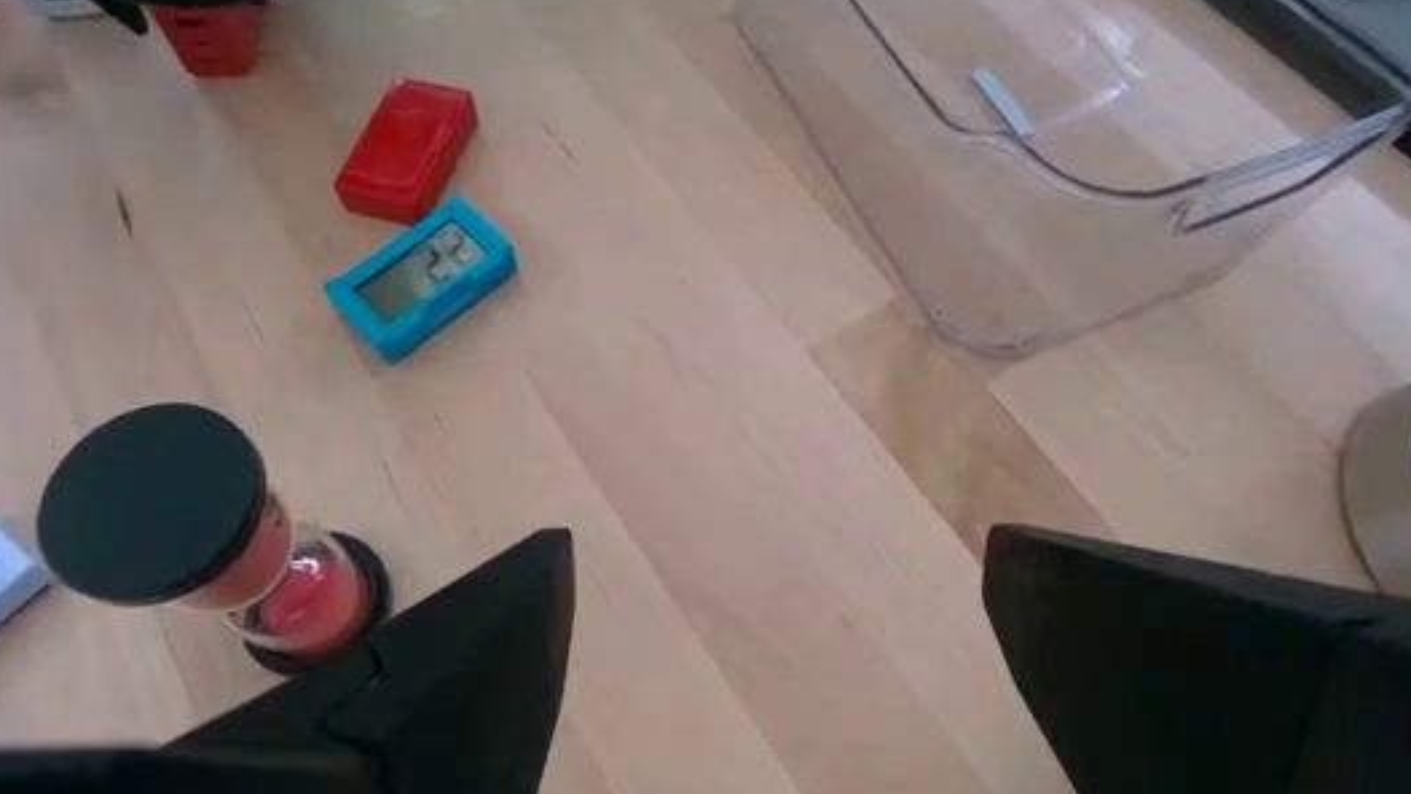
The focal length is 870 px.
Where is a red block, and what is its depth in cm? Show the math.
Pixel: (401, 164)
Opposite edges: (366, 129), (451, 173)
Span in the image = sqrt((451 - 366)**2 + (173 - 129)**2) = 96 px
True span ~ 3.8 cm
Depth = focal length * true span / span in the image = 870 * 3.8 / 96 = 34.4 cm
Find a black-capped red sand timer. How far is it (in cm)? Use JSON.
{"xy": [167, 527], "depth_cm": 18.9}
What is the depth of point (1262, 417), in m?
0.325
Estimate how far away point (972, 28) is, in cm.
41.2
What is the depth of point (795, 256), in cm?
34.9
